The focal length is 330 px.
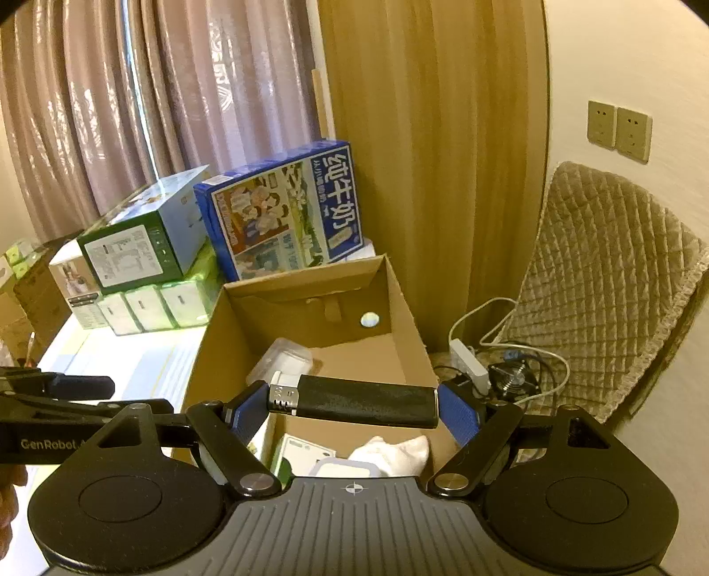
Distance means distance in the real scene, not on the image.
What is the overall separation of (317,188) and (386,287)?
0.828 ft

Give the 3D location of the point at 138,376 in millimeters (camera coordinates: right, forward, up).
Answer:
(-361, 466, -117)

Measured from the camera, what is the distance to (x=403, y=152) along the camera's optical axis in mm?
630

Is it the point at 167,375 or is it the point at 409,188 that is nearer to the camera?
the point at 167,375

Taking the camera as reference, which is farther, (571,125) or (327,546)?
(571,125)

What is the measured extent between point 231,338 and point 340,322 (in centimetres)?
14.8

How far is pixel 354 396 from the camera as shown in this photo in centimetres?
13.6

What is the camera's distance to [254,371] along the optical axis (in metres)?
0.425

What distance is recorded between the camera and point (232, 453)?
67mm

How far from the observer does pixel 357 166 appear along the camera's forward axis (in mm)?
639

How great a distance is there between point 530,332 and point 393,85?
63.8 centimetres

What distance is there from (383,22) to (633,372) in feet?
2.516

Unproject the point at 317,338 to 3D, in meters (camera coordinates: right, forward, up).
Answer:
(-0.051, 0.463, -0.045)

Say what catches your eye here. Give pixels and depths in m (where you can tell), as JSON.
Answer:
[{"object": "black oblong lighter", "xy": [368, 406], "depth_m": 0.134}, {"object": "open brown cardboard box", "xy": [399, 306]}, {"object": "quilted beige cushion", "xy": [612, 284], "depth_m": 0.456}, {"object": "white power strip", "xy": [470, 361], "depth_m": 0.736}]

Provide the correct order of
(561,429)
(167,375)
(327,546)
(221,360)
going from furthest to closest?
(167,375) → (221,360) → (561,429) → (327,546)

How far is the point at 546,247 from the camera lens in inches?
25.50

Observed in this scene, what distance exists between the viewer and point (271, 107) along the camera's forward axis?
4.038 feet

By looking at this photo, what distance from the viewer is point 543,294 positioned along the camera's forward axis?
2.226ft
